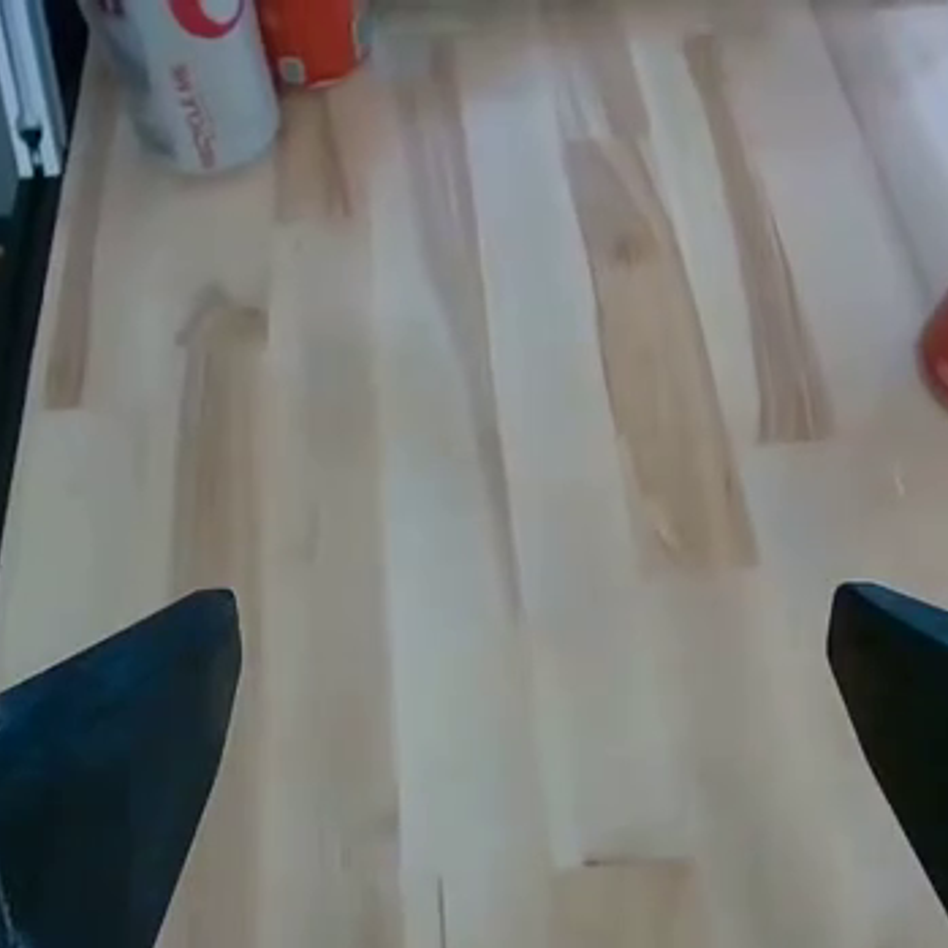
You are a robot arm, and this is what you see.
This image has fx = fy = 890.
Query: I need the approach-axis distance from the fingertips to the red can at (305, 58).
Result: 361 millimeters.
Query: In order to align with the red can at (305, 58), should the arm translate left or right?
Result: Left.
